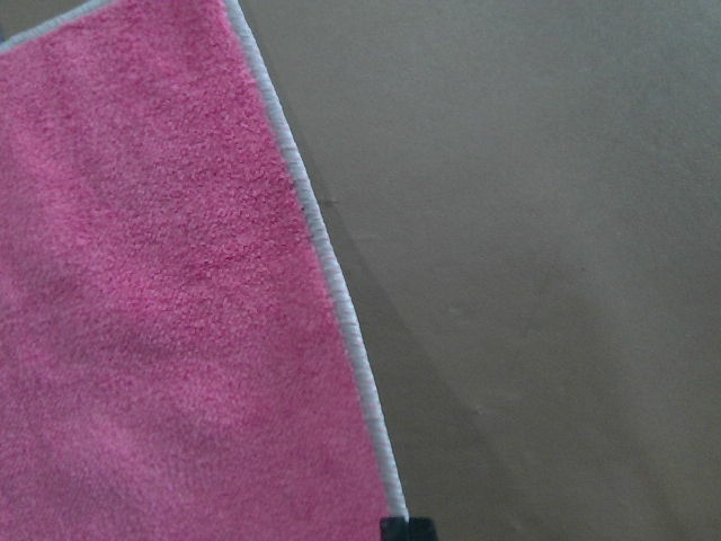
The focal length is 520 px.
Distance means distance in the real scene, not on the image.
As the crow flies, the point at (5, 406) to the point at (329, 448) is 5 inches.
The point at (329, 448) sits 7 inches from the camera.
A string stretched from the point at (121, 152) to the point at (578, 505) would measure 8 inches.
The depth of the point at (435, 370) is 7 inches.
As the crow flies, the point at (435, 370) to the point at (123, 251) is 5 inches.
